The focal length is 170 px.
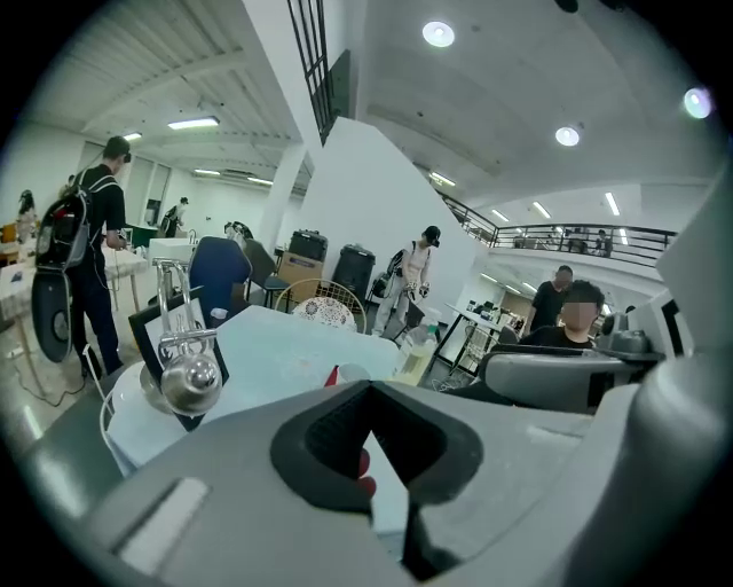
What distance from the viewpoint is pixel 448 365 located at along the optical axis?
215.3 cm

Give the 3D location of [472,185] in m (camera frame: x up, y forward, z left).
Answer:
(4.020, 5.097, -3.768)

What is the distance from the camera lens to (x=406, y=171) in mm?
2929

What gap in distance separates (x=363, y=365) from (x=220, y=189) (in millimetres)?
6352

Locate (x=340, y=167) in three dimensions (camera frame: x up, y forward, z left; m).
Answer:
(2.386, 2.778, 0.517)

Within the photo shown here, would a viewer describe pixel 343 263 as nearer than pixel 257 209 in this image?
Yes

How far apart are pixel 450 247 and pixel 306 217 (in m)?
2.946

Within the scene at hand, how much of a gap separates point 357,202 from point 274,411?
3.397 metres

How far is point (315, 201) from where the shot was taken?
2.858 metres

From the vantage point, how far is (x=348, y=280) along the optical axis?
2.690m

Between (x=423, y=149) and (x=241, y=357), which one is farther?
(x=423, y=149)

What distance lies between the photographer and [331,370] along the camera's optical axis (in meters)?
0.441

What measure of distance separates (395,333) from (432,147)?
239.44 inches

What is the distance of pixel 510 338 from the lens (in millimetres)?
1269

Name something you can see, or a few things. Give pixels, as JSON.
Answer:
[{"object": "tray", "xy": [333, 375]}]

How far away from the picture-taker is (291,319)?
63.1 cm

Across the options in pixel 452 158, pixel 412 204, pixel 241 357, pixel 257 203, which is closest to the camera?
pixel 241 357

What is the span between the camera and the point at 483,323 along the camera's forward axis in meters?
1.710
